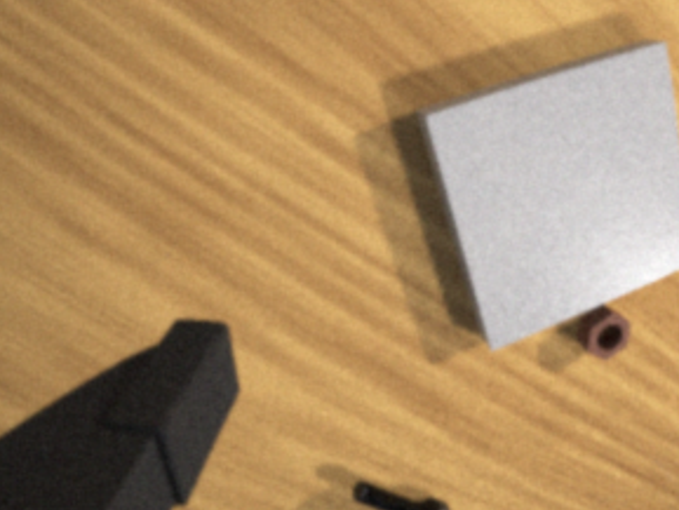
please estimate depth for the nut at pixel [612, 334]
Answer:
8.5 in.
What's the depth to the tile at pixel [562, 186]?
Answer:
7.3 in.
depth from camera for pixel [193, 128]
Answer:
6.8 in.
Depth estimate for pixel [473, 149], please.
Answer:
7.0 in.
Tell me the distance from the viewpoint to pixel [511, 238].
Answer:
7.4 in.
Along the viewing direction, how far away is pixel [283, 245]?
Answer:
7.4 in.
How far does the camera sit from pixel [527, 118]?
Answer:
6.9 in.
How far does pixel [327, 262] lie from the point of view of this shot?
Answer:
7.6 in.
